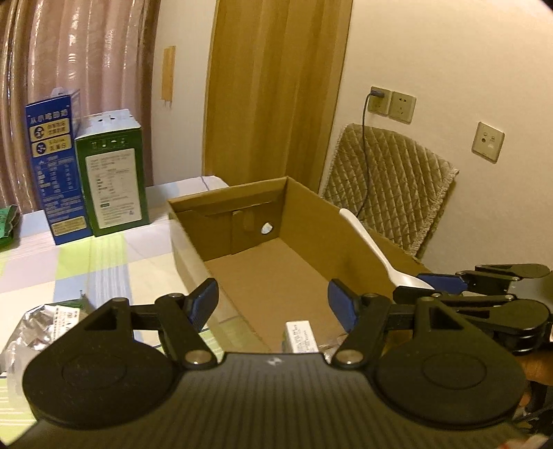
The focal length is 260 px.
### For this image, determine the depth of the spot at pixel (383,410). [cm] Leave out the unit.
4.0

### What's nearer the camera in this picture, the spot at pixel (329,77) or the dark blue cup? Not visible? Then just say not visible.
not visible

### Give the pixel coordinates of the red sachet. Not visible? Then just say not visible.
not visible

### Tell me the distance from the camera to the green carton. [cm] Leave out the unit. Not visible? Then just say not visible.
39.3

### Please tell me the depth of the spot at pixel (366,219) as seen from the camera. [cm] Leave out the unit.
80.3

